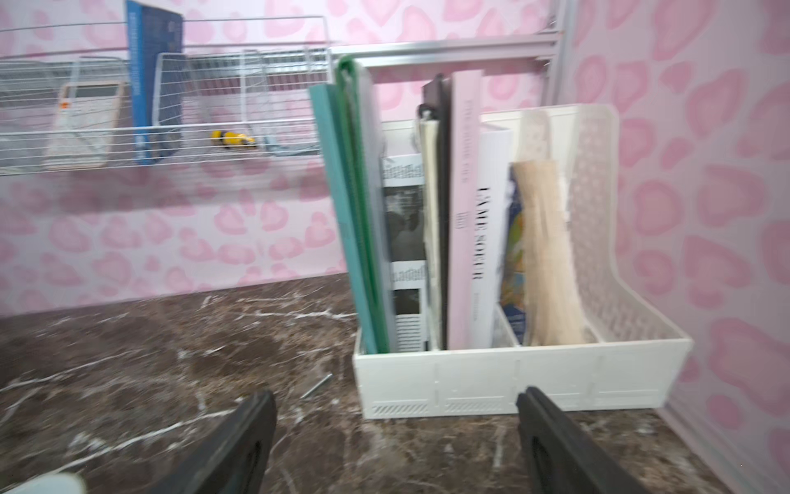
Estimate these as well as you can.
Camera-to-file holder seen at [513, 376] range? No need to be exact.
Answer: 0.28 meters
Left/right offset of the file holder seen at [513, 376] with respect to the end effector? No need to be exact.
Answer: right: 0.12 meters
